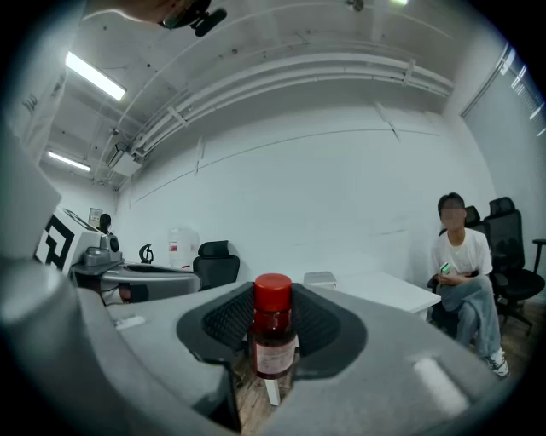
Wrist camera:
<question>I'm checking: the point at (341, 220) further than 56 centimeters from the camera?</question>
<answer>yes</answer>
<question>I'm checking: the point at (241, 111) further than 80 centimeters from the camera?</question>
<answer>yes</answer>
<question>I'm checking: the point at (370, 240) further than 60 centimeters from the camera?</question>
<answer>yes</answer>
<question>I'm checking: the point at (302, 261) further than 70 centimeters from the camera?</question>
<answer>yes</answer>
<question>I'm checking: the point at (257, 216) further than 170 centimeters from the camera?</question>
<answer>no</answer>
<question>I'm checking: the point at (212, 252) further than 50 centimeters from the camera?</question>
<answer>yes</answer>
